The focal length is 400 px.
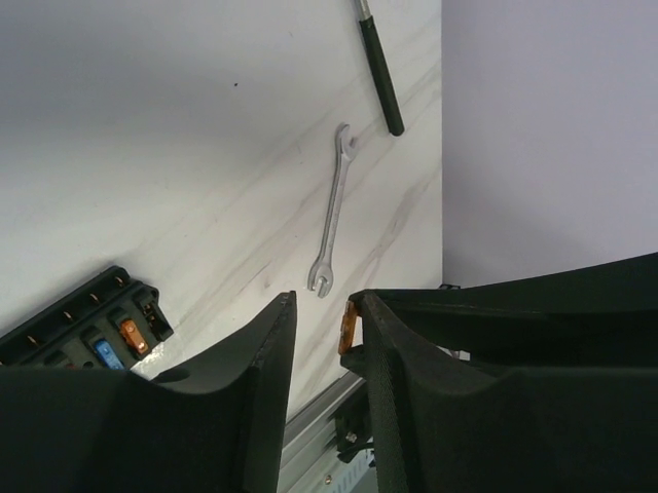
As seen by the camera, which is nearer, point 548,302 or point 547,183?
point 548,302

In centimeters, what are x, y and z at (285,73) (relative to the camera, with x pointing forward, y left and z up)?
(32.9, 3.6, 14.4)

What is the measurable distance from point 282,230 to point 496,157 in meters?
0.412

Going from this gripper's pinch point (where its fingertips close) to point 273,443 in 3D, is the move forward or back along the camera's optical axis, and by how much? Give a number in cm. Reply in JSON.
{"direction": "back", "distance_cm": 6.1}

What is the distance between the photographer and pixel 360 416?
45.3 centimetres

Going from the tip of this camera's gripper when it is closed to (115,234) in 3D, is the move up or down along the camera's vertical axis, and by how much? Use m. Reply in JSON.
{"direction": "up", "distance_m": 0.026}

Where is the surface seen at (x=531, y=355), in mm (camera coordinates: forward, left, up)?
(152, -77, -41)

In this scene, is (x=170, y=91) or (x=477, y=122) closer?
(x=170, y=91)

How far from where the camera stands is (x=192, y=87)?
261mm

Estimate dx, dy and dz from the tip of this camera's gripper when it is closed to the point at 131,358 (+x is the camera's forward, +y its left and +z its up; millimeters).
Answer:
(61, 98, -40)

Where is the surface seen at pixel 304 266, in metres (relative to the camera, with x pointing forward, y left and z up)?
(0.374, 0.023, -0.017)

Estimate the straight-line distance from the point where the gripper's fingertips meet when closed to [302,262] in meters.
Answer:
0.221

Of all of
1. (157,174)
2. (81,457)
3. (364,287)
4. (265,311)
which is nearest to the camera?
(81,457)

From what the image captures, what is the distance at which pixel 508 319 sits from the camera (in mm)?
150

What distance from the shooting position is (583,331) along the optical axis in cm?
14.8

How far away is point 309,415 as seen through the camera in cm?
40.3

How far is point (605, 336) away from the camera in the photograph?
14.5cm

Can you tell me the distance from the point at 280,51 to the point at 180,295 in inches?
8.13

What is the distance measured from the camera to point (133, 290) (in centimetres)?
21.6

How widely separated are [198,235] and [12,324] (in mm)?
114

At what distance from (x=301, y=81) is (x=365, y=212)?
163 millimetres

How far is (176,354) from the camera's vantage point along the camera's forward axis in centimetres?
26.9

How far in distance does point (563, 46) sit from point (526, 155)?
0.146 meters

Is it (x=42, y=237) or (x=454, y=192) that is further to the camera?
(x=454, y=192)

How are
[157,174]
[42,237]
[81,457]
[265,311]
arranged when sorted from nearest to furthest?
[81,457], [265,311], [42,237], [157,174]

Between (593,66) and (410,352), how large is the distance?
0.601 m

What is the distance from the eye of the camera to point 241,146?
298mm
